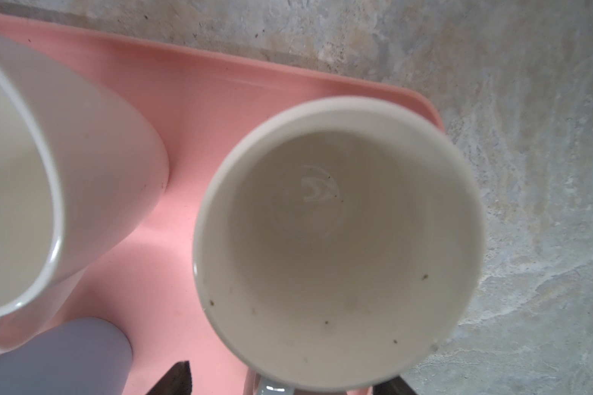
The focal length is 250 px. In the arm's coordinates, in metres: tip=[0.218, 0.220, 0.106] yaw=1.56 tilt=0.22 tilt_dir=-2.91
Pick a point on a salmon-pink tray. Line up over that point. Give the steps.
Salmon-pink tray: pixel (206, 96)
Going straight down, the gripper lands at: (279, 270)
Error right in the picture ~ -0.045 m
Error up in the picture ~ 0.108 m
Picture right, in the arm's axes = (cos(yaw), sin(yaw)) = (cos(1.56), sin(1.56)) = (0.011, 1.000)
Picture up, in the arm's axes = (-sin(yaw), cos(yaw)) = (-1.000, 0.011)
Move = error right * picture right + error up * picture up = -0.045 * (0.011, 1.000) + 0.108 * (-1.000, 0.011) = (-0.108, -0.044) m
New position = tip + move = (0.218, 0.220) + (-0.108, -0.044) = (0.110, 0.176) m
Length of the move = sqrt((-0.108)**2 + (-0.044)**2) = 0.117 m
Lined up to begin with (within 0.02 m)? 0.117 >= 0.02, so no
